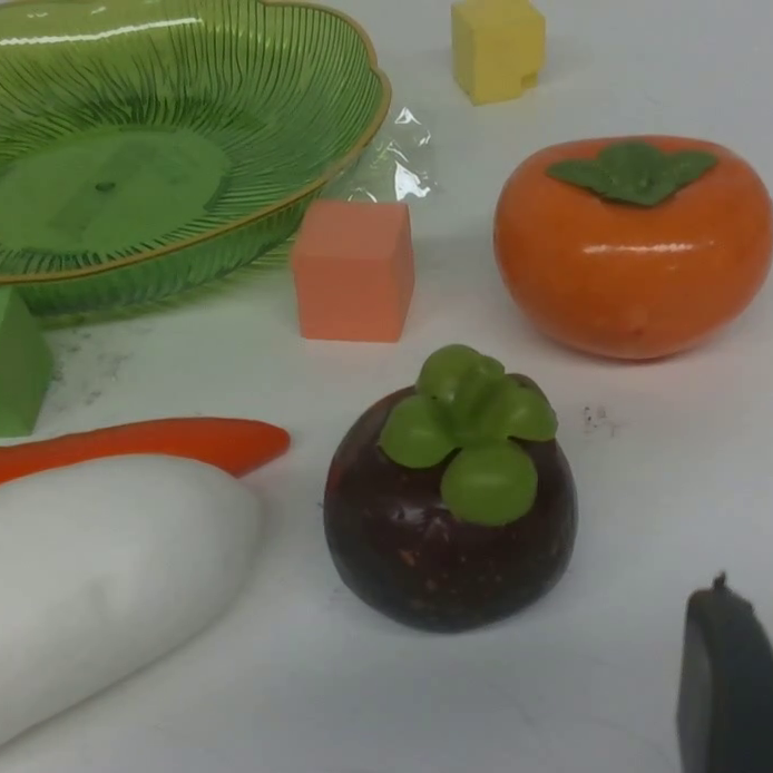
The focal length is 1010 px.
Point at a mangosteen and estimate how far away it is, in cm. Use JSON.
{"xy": [450, 491], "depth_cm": 22.3}
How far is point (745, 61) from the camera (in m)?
0.486
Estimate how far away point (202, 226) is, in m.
0.398
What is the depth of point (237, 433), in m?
0.296
